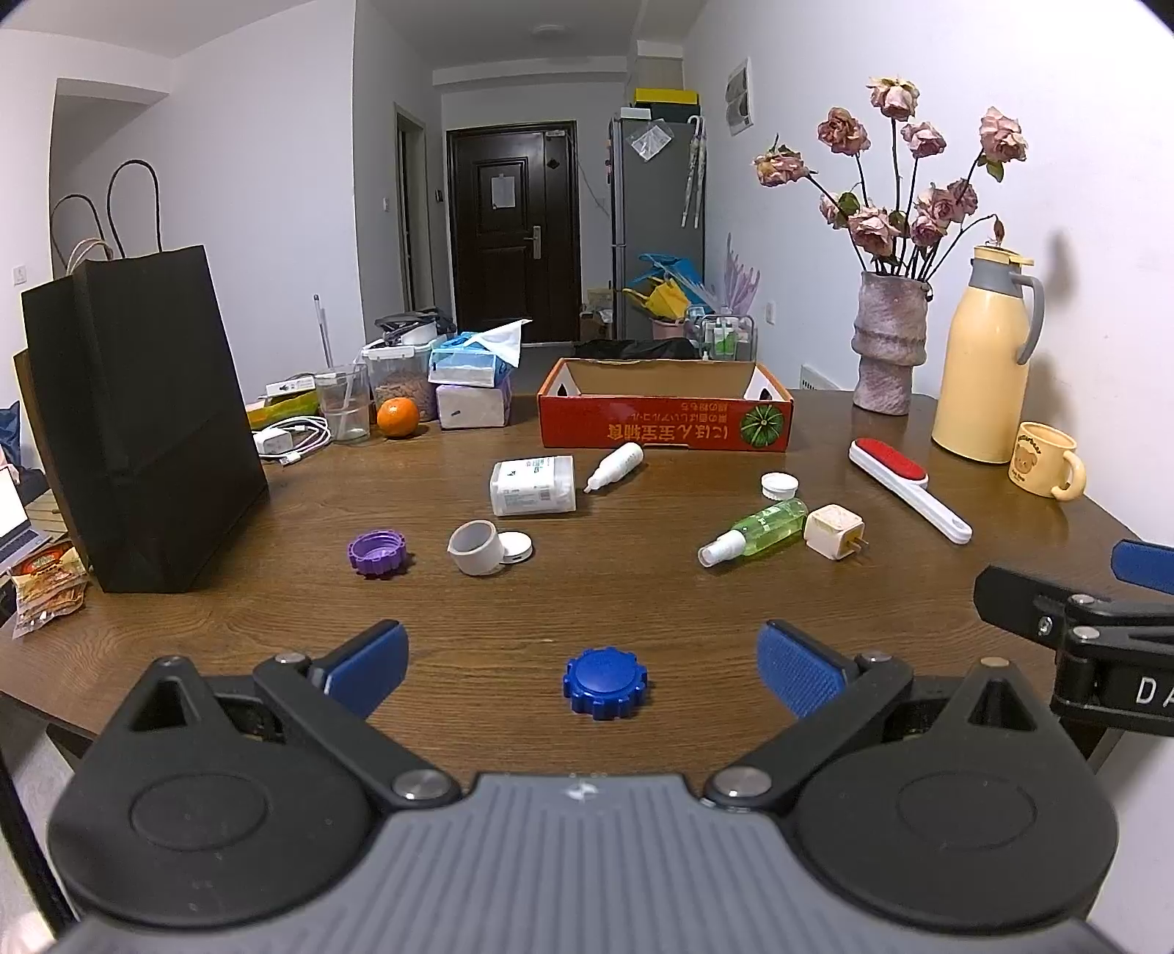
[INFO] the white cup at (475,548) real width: 4.4 centimeters
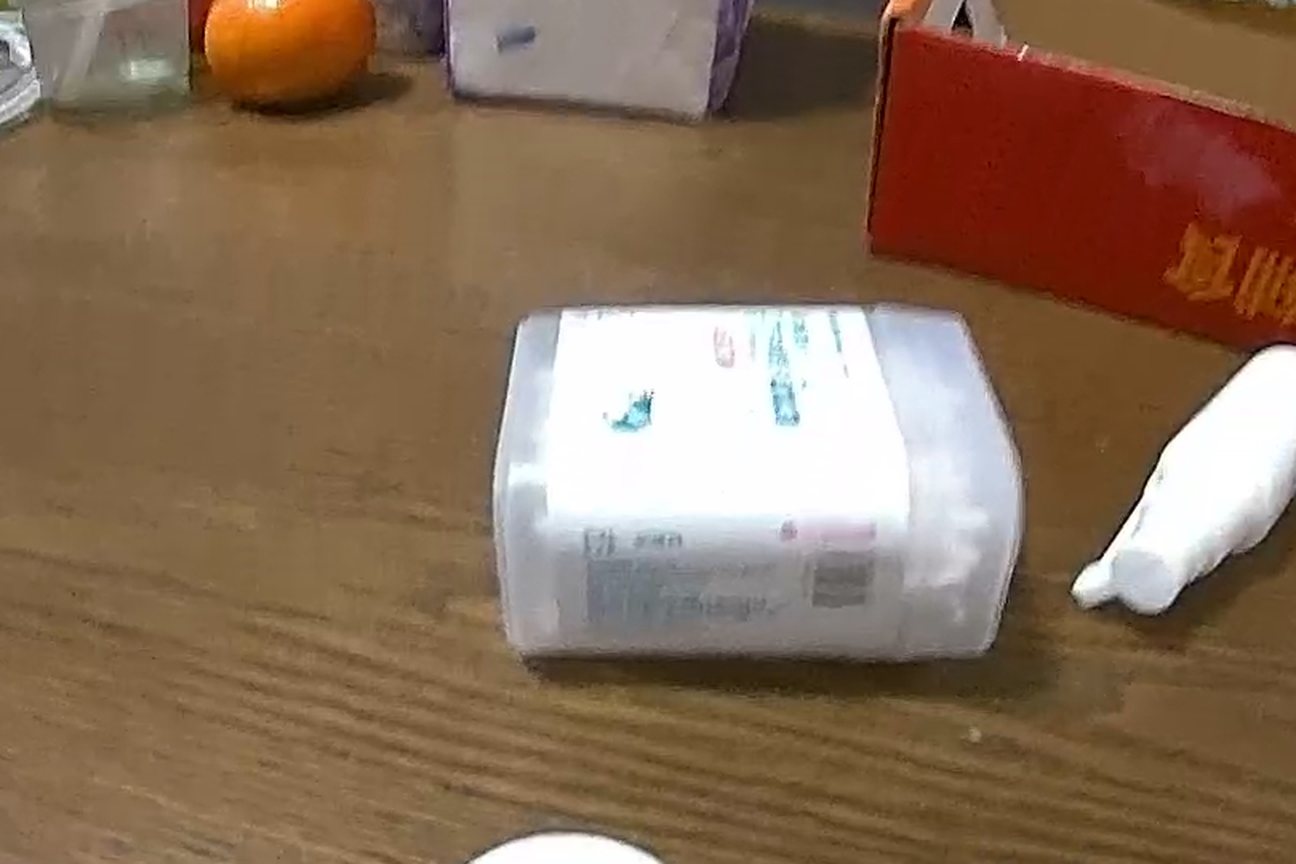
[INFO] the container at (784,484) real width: 8.3 centimeters
